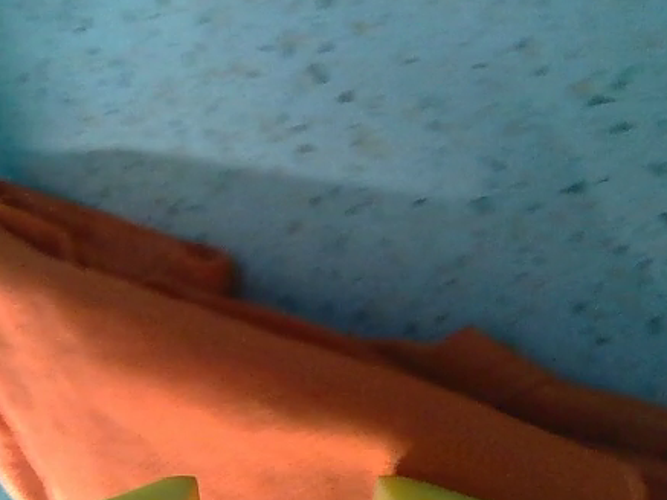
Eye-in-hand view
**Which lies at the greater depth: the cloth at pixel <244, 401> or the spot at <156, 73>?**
spot at <156, 73>

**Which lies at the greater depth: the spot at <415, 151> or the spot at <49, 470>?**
spot at <49, 470>

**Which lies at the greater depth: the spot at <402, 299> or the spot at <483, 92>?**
spot at <402, 299>

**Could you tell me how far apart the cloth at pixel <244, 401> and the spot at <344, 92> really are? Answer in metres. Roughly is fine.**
0.06

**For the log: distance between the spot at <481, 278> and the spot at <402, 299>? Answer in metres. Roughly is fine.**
0.02

